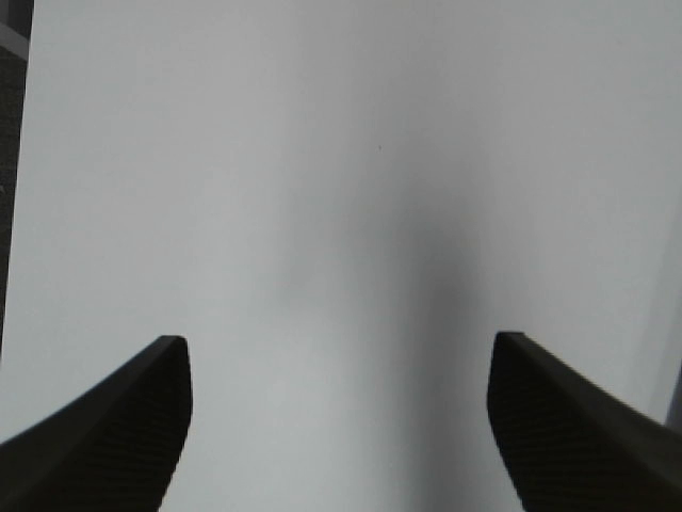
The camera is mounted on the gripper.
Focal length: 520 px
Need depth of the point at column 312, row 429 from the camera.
That's 35.0 centimeters.

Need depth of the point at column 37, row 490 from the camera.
That's 6.3 centimeters.

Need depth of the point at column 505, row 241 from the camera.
That's 34.8 centimeters.

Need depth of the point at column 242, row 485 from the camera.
That's 35.0 centimeters.

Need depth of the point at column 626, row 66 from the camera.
That's 34.5 centimeters.

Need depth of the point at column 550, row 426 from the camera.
That's 9.3 centimeters.

